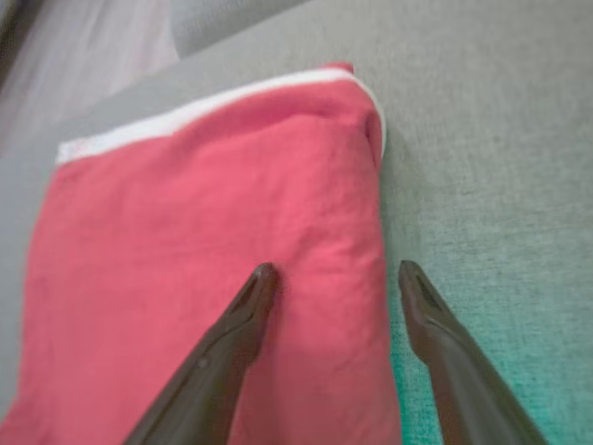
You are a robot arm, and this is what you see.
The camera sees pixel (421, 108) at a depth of 0.150 metres.
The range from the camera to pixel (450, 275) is 0.112 metres.
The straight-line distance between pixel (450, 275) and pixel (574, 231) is 0.047 metres.
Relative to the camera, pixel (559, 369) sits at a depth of 0.086 metres.
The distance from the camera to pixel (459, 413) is 0.055 metres.
